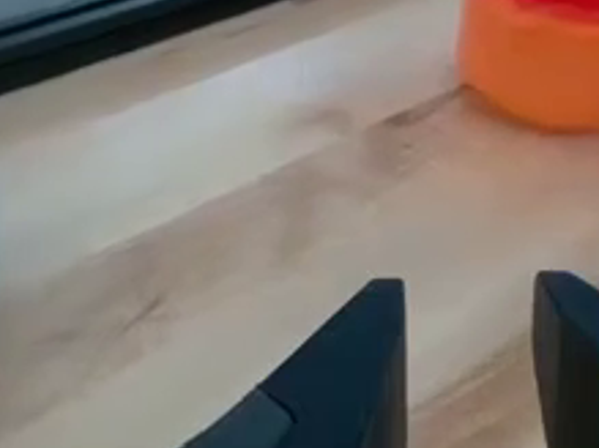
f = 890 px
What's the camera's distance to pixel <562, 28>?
Around 30.7 cm.
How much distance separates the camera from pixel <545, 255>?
Around 28.4 cm.
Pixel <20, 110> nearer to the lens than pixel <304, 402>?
No.
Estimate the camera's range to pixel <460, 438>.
Around 23.5 cm.
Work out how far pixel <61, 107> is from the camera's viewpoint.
Around 33.6 cm.
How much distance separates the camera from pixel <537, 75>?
Around 32.5 cm.
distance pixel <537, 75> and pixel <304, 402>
Around 27.7 cm.
